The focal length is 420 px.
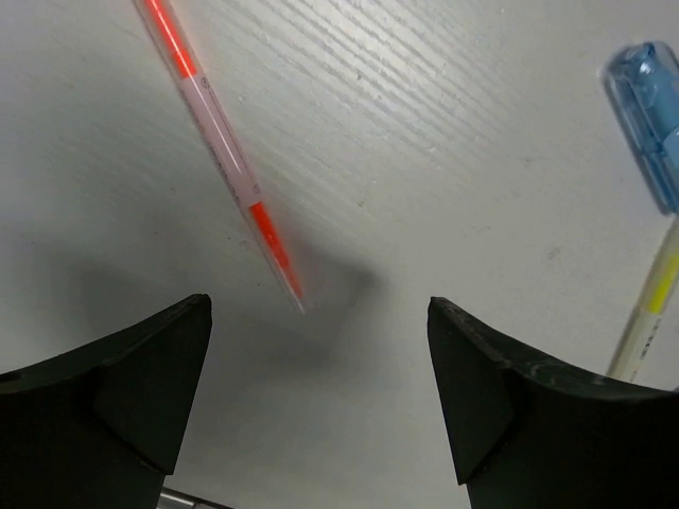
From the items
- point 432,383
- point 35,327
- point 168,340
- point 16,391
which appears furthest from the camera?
point 432,383

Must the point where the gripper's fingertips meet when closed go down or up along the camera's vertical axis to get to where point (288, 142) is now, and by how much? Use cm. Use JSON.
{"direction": "up", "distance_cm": 6.1}

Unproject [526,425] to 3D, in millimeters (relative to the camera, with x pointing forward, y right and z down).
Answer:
(72, 34, 29)

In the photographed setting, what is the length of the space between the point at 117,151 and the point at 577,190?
0.629 feet

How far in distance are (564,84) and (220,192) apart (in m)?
0.14

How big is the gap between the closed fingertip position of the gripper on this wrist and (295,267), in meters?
0.03

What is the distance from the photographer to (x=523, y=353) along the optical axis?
9.1cm

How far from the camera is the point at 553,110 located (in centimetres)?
17.1

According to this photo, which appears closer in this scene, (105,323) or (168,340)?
(168,340)

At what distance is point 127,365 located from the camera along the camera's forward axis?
9.1 centimetres

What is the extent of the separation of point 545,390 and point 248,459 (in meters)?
0.18

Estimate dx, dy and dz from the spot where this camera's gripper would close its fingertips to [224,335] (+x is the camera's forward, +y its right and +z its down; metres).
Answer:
(0.033, -0.042, 0.017)

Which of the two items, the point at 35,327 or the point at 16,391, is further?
the point at 35,327

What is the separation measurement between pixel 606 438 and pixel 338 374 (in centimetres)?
15.4

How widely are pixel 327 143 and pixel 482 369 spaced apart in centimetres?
10.3

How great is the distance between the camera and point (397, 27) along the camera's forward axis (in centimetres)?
15.0

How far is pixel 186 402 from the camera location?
0.13 meters

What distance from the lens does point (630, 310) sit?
0.709ft

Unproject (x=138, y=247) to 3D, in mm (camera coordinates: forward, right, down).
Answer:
(163, -76, -4)

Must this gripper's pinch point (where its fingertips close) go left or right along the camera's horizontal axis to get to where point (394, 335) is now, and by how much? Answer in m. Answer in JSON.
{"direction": "right", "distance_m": 0.035}

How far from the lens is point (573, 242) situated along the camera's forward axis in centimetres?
19.5

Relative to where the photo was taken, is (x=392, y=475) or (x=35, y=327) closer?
(x=35, y=327)

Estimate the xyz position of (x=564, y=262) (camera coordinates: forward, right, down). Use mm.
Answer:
(198, 112, 2)

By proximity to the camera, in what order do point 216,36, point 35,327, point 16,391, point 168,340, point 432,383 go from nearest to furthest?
point 16,391 → point 168,340 → point 216,36 → point 35,327 → point 432,383

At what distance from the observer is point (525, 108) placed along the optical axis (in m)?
0.17

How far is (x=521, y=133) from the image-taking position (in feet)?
0.56

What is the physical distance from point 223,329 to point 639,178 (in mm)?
200
